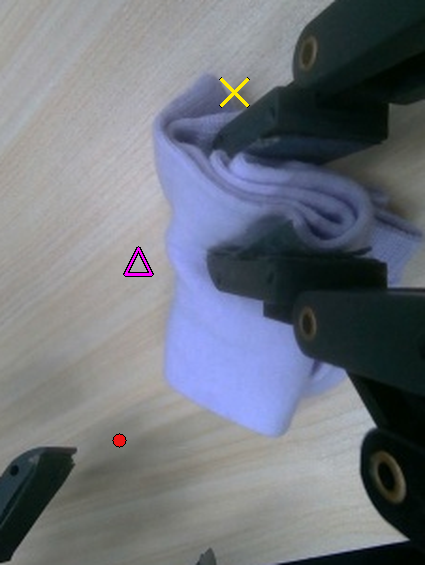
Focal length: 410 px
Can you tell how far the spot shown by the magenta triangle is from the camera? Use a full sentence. The spot shown by the magenta triangle sits 14.4 centimetres from the camera.
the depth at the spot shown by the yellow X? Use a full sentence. From where the picture was taken, the spot shown by the yellow X is about 11.3 centimetres away.
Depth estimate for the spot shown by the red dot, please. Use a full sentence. The depth of the spot shown by the red dot is 17.7 centimetres.
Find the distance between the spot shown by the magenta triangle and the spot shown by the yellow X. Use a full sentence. A straight line from the spot shown by the magenta triangle to the spot shown by the yellow X would be 6.5 centimetres long.
